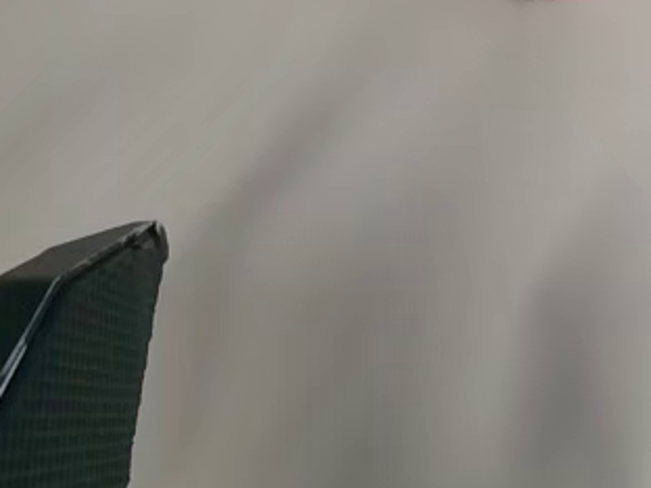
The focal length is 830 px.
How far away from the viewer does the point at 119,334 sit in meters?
0.09

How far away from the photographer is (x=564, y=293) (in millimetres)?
152

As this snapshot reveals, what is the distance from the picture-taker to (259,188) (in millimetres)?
161

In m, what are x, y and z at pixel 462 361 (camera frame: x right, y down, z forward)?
(0.024, 0.020, 0.145)

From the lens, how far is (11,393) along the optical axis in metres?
0.07

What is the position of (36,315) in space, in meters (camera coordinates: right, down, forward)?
(-0.025, 0.006, 0.073)

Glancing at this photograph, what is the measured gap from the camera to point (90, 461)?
0.08 metres

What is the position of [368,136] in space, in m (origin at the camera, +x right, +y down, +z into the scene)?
(0.009, -0.023, 0.170)

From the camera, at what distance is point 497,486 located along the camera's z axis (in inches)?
5.27

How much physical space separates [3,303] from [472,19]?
142 millimetres

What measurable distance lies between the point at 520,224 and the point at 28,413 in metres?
0.11

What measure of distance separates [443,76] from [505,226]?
0.133 ft

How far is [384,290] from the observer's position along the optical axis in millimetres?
151

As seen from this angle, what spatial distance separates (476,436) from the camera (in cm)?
13.9

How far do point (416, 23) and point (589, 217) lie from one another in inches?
2.42

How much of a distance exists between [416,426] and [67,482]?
0.07 meters

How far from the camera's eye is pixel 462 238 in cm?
15.8
